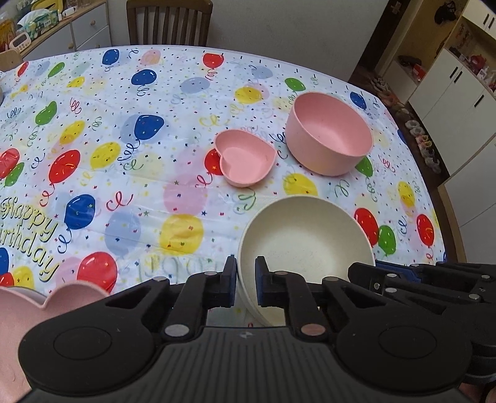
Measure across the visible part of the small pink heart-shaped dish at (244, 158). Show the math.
True size: about 6.4 cm
Edges: (219, 164), (273, 146)
Size in pixels = sqrt((273 - 219)^2 + (164 - 146)^2) = 57 px
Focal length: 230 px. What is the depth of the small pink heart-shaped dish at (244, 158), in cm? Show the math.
Distance from the camera = focal length * true size / size in pixels = 230 * 6.4 / 57 = 25.8 cm
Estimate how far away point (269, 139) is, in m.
0.288
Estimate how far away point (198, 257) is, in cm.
20.3
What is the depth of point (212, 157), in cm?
25.9
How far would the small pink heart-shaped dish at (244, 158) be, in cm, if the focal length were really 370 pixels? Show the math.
Distance from the camera = focal length * true size / size in pixels = 370 * 6.4 / 57 = 41.5 cm
